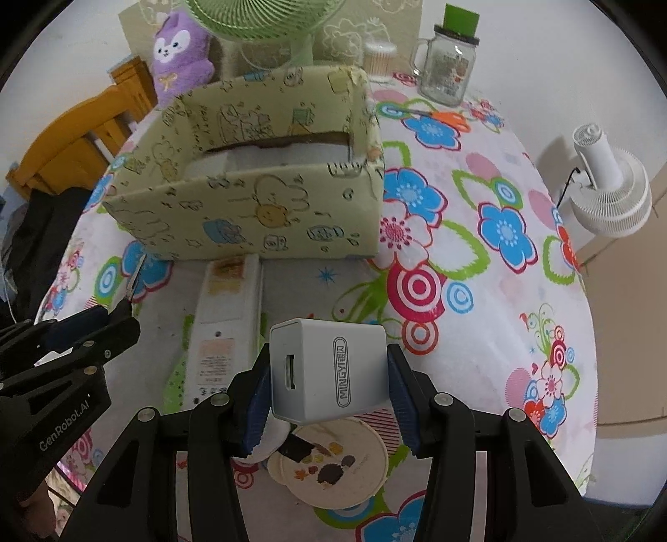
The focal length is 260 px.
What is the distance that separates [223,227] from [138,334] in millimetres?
94

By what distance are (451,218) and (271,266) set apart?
174 millimetres

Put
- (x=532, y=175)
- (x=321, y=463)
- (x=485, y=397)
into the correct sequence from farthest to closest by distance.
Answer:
(x=532, y=175), (x=485, y=397), (x=321, y=463)

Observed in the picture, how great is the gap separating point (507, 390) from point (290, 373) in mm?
186

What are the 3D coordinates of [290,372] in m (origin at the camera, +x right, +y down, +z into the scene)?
(-0.015, 0.032, 0.089)

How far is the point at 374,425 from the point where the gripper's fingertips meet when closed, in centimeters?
7.5

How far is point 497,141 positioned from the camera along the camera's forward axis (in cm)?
28.5

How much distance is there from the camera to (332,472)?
0.140 m

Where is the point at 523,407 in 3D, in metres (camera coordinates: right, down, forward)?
(0.164, 0.105, 0.156)

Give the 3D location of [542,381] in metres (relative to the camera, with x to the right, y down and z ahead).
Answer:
(0.192, 0.087, 0.162)

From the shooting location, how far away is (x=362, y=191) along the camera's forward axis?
129 mm

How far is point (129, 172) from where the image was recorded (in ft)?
0.463

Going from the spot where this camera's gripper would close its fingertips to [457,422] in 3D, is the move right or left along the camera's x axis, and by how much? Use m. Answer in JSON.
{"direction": "right", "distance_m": 0.035}

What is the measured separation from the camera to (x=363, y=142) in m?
0.144

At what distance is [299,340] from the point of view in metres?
0.090

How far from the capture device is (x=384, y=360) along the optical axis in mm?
106

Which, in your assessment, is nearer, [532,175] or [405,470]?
[405,470]

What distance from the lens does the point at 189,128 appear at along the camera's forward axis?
0.674ft

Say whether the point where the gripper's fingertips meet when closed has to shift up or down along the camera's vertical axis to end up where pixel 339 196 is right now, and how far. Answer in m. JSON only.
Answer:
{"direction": "up", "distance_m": 0.084}

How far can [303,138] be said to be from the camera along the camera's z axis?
247 millimetres

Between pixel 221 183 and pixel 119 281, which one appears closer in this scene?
pixel 221 183

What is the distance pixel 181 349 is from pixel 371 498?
189 millimetres

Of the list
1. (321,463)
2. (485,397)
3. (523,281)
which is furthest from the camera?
(523,281)

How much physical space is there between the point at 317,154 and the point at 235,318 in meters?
0.188

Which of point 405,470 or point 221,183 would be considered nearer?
point 221,183

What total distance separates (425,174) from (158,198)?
249mm

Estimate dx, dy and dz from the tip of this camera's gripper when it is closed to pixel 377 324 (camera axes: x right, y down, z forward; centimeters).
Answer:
(3.3, -0.8, 5.9)
